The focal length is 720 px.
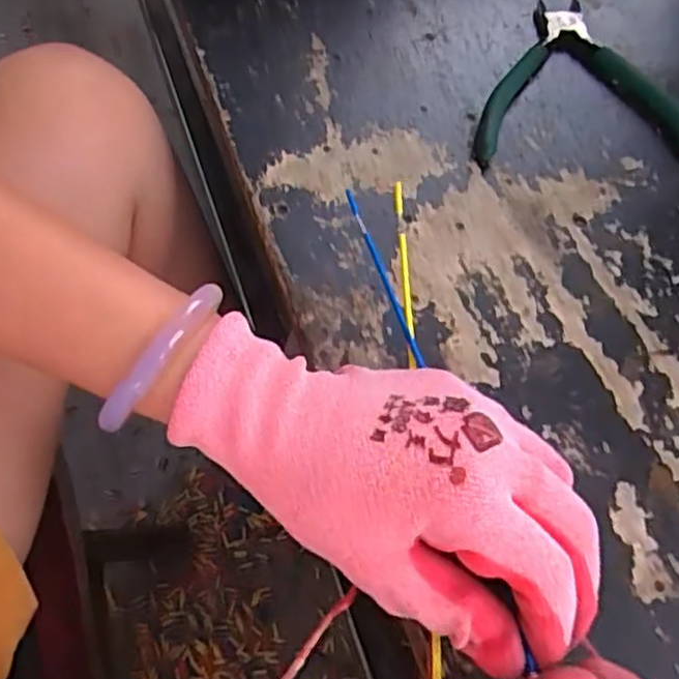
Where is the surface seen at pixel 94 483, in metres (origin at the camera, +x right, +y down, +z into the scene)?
(-0.303, 0.174, 0.892)

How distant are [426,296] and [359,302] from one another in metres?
0.04

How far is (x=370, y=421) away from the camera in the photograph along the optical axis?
0.25 metres

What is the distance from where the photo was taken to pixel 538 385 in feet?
1.18

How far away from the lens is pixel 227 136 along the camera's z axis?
0.41 metres

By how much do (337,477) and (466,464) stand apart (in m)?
0.04

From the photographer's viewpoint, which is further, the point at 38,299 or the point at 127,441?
the point at 127,441

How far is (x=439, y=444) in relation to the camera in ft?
0.79

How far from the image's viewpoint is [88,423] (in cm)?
92.3

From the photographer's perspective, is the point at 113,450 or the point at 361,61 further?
the point at 113,450

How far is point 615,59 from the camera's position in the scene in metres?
0.46

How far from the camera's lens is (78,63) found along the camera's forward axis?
1.300 feet

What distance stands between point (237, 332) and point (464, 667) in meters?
0.16

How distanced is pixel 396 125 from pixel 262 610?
0.61 metres

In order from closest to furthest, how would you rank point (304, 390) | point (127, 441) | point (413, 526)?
point (413, 526), point (304, 390), point (127, 441)

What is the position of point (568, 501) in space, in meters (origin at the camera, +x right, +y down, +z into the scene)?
(0.074, 0.051, 0.255)

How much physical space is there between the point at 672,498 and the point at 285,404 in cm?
18.9

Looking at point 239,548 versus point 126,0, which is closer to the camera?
point 239,548

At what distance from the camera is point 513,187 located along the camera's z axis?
412 millimetres

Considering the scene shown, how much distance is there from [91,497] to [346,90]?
64.5cm

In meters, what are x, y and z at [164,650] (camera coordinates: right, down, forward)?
(-0.193, 0.329, 0.816)

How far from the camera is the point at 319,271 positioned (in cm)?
37.3

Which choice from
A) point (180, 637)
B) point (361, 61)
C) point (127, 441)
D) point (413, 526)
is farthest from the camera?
point (127, 441)
